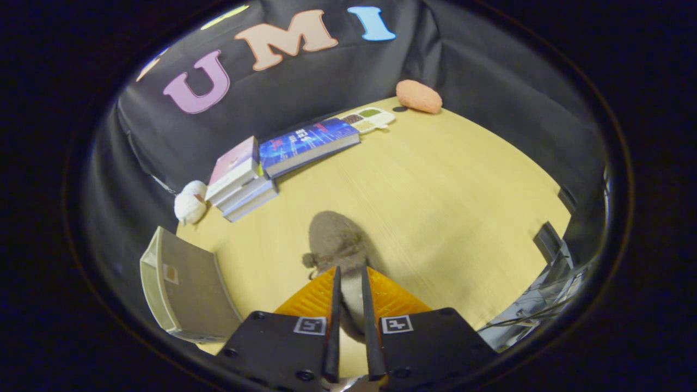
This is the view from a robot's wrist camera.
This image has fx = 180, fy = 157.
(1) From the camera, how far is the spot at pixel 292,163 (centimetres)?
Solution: 41.8
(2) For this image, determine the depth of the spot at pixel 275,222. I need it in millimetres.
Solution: 369
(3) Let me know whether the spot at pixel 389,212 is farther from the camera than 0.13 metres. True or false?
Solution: True.
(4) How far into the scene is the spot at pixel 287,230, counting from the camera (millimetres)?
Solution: 350
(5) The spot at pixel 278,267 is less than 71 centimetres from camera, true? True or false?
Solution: True.
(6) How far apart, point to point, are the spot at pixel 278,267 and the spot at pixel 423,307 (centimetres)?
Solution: 29.6
